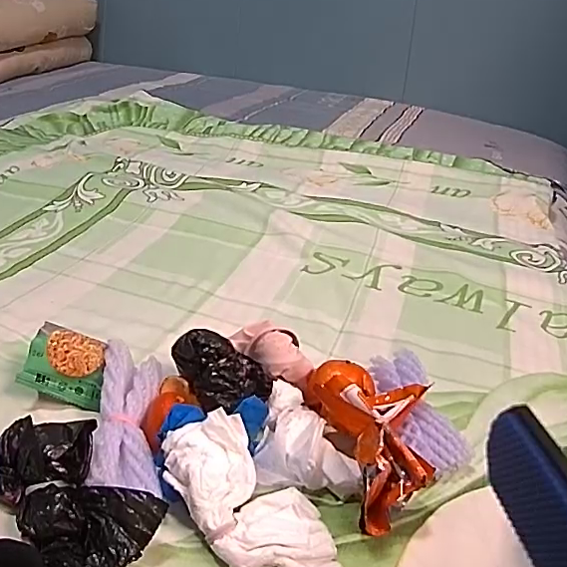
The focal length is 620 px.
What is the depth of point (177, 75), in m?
2.119
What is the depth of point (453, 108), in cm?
179.9
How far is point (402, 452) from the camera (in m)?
0.379
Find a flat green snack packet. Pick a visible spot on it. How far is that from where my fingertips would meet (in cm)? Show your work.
Where the fingertips would meet: pixel (240, 407), depth ≈ 13.1 cm
Flat green snack packet: pixel (63, 363), depth ≈ 45.9 cm
Ahead = object depth - fingertip depth = 45.9 - 13.1 = 32.8 cm
Right of the fingertips ≈ -13.9 cm
Down from the fingertips ≈ 5.5 cm
Straight-line distance = √(ahead² + right² + down²) = √(32.8² + (-13.9)² + 5.5²) = 36.0 cm
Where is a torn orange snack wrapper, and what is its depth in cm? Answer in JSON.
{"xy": [377, 432], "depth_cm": 39.7}
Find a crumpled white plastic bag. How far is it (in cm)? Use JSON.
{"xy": [278, 532], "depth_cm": 34.0}
